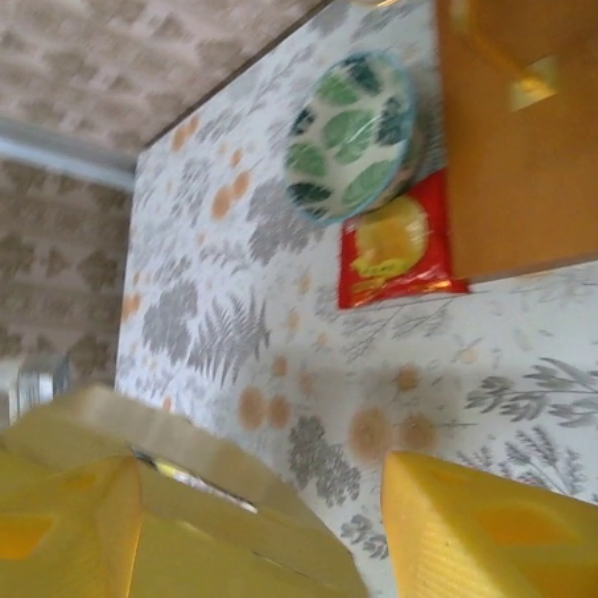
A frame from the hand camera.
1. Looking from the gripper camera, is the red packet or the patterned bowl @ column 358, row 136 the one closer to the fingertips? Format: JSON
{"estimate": "red packet"}
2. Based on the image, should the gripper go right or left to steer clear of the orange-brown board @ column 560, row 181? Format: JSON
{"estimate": "left"}
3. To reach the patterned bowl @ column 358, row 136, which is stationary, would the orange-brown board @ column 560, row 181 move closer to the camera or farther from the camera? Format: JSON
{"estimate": "farther"}
